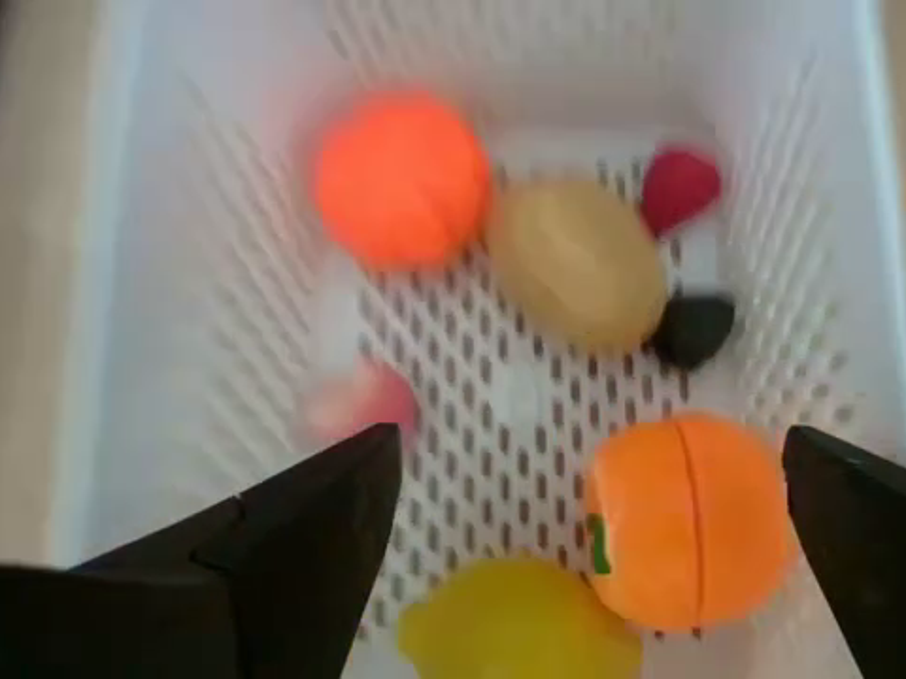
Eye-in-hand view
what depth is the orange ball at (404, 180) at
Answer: Close to 15.8 cm.
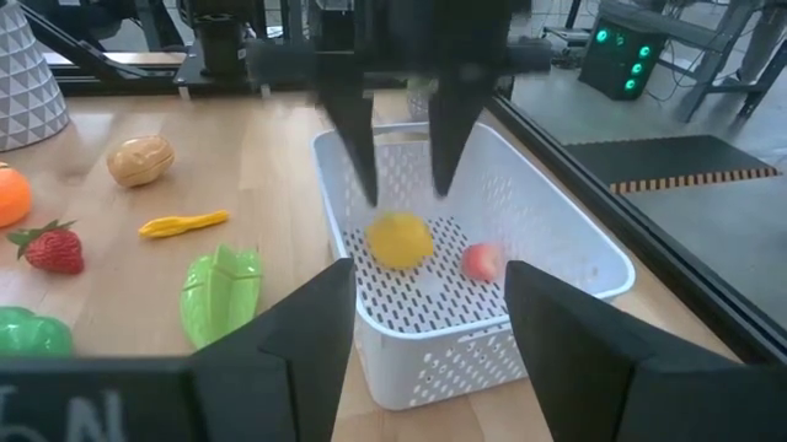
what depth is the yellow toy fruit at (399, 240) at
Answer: Close to 29.7 cm.
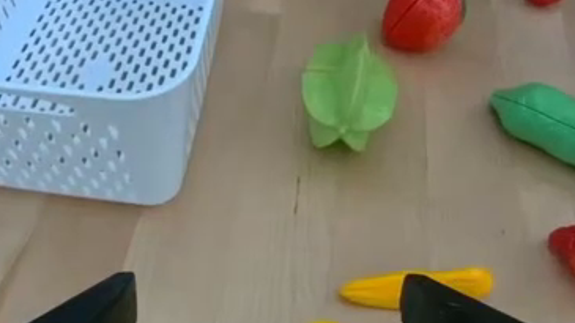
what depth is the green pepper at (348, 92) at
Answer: Close to 24.7 cm.
